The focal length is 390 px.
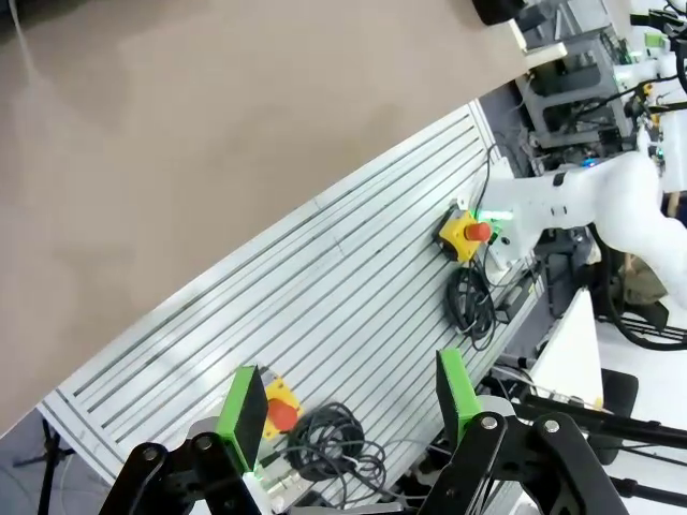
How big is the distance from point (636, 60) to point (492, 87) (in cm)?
238.8

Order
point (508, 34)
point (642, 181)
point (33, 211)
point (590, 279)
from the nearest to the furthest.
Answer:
point (33, 211)
point (642, 181)
point (508, 34)
point (590, 279)

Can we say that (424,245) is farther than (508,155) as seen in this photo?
No

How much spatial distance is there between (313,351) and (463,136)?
570 millimetres

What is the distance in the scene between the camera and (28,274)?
0.936 feet

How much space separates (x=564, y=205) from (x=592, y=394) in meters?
0.862

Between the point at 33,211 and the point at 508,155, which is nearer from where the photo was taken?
the point at 33,211

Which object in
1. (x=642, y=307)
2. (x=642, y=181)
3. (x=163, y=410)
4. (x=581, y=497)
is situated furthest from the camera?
(x=642, y=307)

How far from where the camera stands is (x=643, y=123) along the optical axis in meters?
1.761

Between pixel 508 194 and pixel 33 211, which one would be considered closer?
pixel 33 211

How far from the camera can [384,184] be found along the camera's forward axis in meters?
0.700

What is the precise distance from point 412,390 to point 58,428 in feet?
2.123

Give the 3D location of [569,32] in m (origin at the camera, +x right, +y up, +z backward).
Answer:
(2.034, 2.111, -2.688)

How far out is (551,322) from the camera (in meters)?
2.591

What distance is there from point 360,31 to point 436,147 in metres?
0.339

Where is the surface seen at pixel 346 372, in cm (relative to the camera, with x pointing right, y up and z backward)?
(0.0, -19.1, -66.9)

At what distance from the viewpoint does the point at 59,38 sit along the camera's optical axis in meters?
0.277

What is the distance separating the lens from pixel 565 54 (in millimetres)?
1014

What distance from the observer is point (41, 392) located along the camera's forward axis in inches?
11.39

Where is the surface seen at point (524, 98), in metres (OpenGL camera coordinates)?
(1.153, 1.076, -2.189)

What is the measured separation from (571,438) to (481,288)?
786mm

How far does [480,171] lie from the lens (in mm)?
859

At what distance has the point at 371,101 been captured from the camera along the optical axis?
510 millimetres
